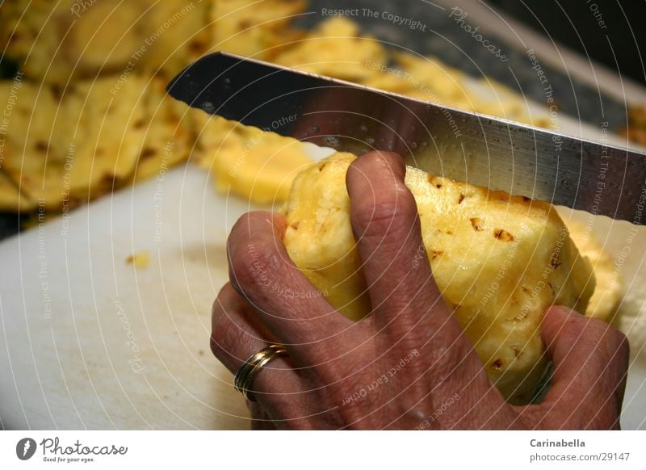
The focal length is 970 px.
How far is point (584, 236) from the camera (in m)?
0.41
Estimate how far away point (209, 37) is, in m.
0.45
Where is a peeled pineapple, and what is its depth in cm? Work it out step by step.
Pixel: (463, 258)
Edges: (289, 202), (585, 308)
Size in the image = √((585 − 289)² + (308 − 202)²) = 314 px
Actual size ≈ 11.1 cm
Distance = focal length × actual size / size in the image = 970 × 11.1 / 314 = 34.3 cm
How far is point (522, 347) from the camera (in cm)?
34.4
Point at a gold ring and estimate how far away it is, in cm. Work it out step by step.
Pixel: (255, 368)
Edges: (237, 389), (278, 344)
Size in the image = √((278 − 237)² + (389 − 344)²) = 61 px
Actual size ≈ 2.2 cm
Distance = focal length × actual size / size in the image = 970 × 2.2 / 61 = 35.0 cm
